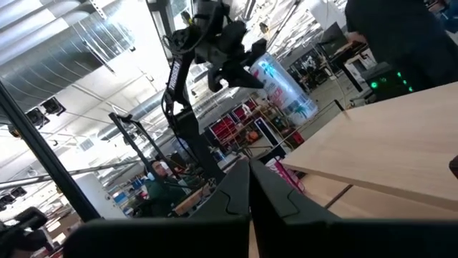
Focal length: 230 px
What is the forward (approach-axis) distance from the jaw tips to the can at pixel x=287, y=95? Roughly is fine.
356 mm
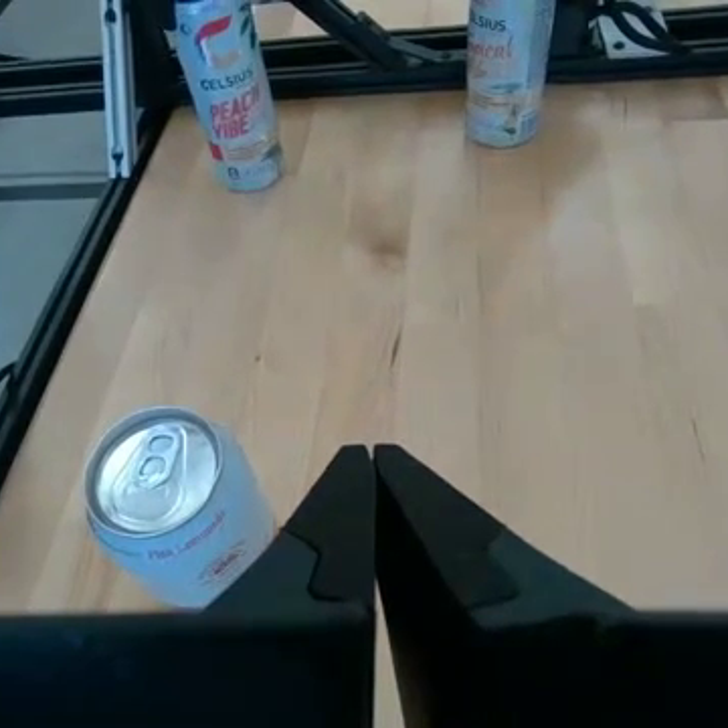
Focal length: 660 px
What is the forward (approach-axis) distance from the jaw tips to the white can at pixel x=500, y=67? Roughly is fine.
409 mm
